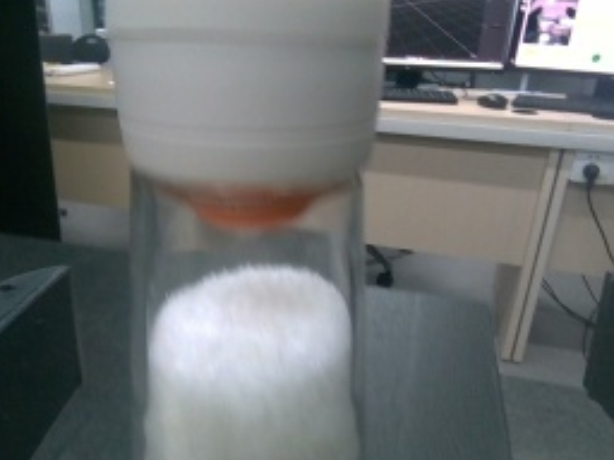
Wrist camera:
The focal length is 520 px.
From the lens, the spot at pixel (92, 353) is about 0.2 m away.
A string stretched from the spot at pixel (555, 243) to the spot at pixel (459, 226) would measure 0.2 m.
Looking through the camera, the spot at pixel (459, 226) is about 1.4 m away.
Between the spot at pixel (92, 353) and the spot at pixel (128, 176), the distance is 1.4 m.
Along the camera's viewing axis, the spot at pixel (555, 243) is 1.3 m out.
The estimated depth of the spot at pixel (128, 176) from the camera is 1.5 m.
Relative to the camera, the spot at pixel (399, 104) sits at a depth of 1.3 m.
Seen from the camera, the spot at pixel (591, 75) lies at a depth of 1.4 m.
